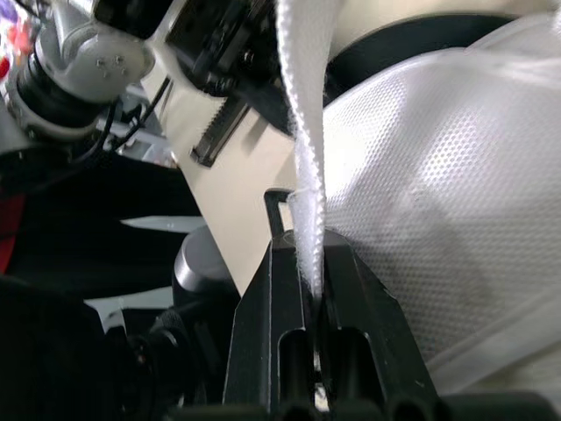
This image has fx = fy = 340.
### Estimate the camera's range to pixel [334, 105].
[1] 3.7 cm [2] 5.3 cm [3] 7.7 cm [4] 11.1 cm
4

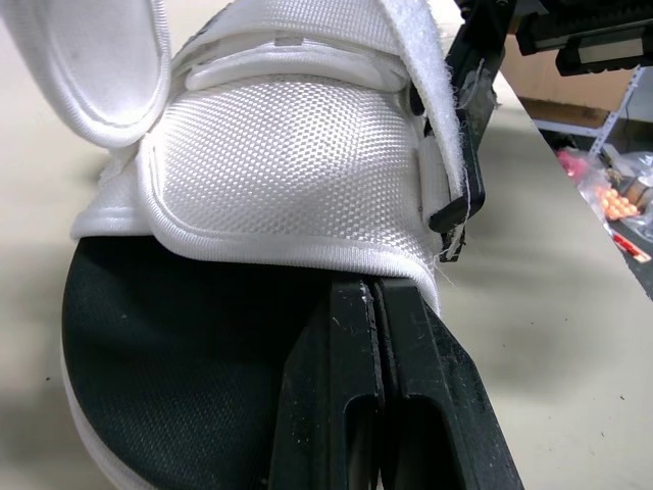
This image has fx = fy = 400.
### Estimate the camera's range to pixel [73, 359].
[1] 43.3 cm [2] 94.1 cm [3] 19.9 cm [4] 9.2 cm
4

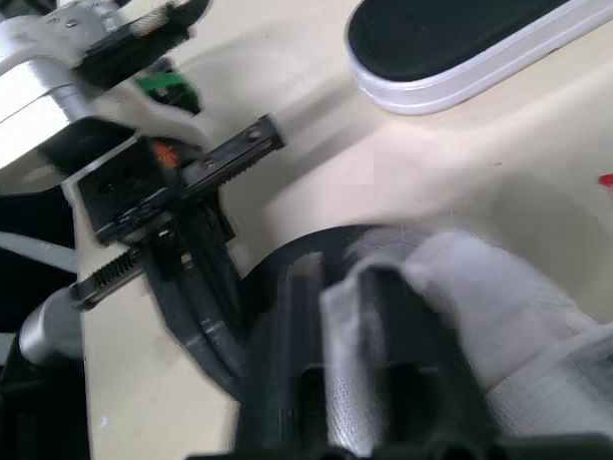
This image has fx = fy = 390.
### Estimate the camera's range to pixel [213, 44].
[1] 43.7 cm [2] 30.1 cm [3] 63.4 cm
2

